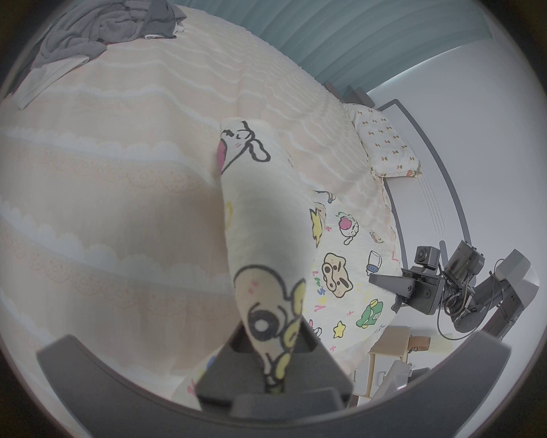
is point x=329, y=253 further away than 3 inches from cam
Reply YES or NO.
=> YES
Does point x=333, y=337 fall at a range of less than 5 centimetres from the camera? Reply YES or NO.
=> NO
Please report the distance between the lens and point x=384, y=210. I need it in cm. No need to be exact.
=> 63 centimetres
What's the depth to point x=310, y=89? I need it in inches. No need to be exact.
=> 20 inches
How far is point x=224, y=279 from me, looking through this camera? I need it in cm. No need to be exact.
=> 12 centimetres
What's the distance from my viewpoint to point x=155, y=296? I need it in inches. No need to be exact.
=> 3 inches
